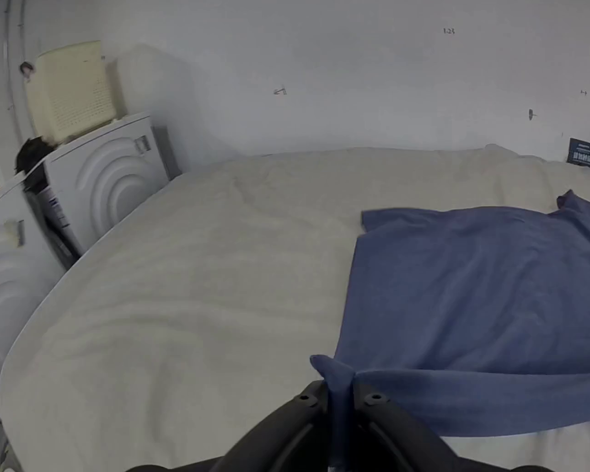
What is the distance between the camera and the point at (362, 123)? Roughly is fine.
Approx. 925 millimeters
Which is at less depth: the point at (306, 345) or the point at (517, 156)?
The point at (306, 345)
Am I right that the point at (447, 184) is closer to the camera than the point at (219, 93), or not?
Yep
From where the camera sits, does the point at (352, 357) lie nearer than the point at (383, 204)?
Yep
